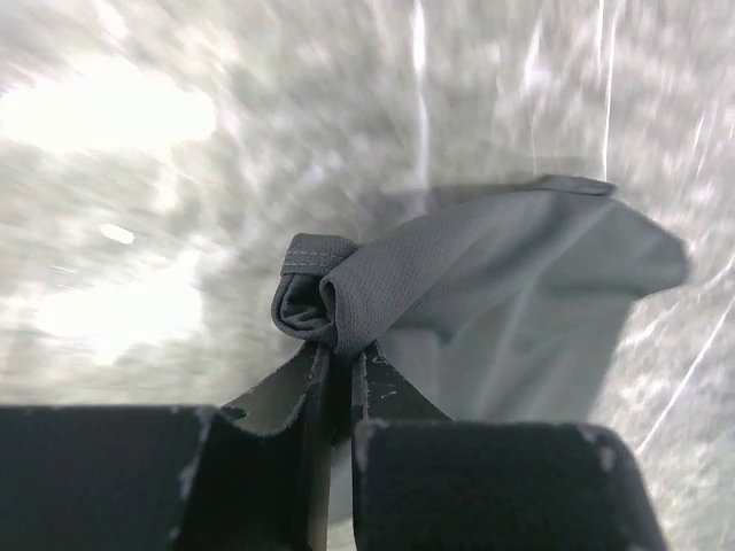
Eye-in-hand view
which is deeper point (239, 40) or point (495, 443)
point (239, 40)
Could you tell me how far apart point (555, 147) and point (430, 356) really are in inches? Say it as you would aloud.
five inches
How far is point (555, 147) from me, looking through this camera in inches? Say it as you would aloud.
ten inches
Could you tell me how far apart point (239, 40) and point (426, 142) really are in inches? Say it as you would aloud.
four inches
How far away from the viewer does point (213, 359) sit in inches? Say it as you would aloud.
nine inches
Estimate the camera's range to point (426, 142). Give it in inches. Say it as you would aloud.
nine inches
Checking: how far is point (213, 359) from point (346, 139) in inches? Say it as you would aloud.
five inches
